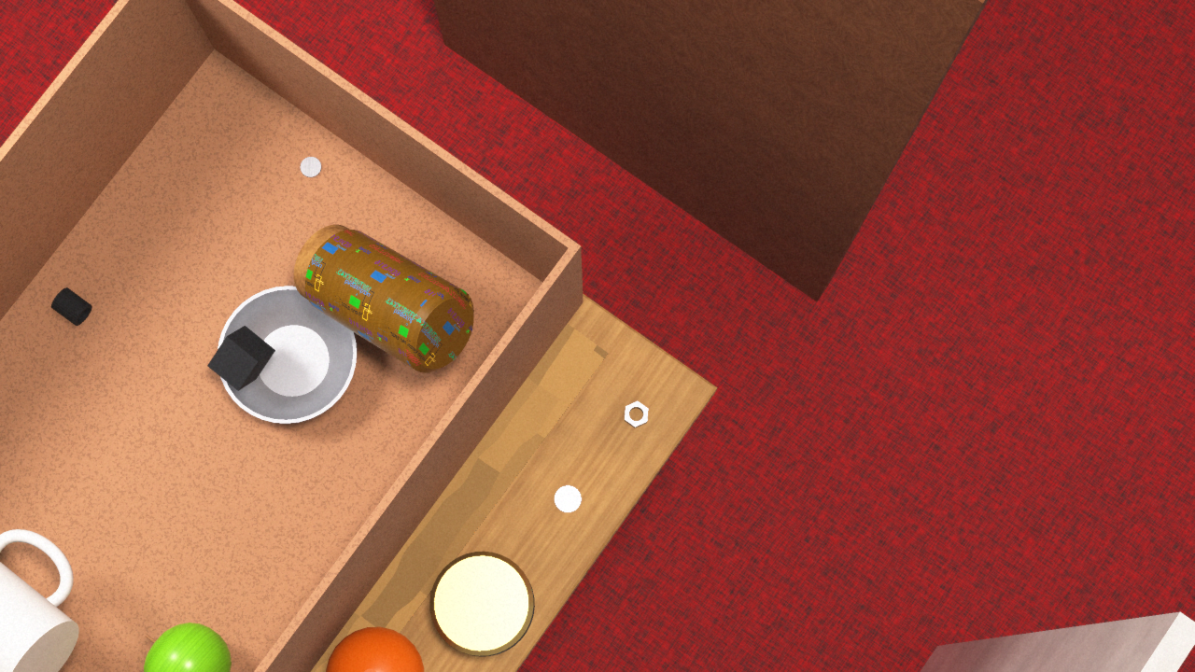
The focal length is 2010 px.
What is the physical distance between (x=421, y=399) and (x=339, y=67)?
90.0 cm

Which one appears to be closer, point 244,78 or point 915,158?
point 244,78

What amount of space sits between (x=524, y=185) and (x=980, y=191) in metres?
0.561

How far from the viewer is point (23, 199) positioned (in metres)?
1.601

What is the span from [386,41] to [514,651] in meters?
1.062

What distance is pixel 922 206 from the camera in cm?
246.8

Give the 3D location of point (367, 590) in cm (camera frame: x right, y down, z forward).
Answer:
(-19.0, 21.0, 166.2)

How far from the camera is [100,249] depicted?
68.06 inches

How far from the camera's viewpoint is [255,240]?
5.676ft

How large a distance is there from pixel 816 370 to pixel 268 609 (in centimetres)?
94.8

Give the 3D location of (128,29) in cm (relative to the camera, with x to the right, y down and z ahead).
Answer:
(-36.7, -24.0, 157.3)

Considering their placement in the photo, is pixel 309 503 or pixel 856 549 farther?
pixel 856 549

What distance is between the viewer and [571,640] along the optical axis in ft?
7.797

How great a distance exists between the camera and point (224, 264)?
5.664 ft

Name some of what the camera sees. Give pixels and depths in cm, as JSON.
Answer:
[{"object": "cap", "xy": [71, 306], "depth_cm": 169.8}, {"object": "bowl", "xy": [297, 359], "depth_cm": 170.8}]

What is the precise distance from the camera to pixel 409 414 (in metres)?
1.703

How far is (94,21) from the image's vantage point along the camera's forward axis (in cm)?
251.0

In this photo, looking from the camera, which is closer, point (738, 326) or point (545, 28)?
point (545, 28)
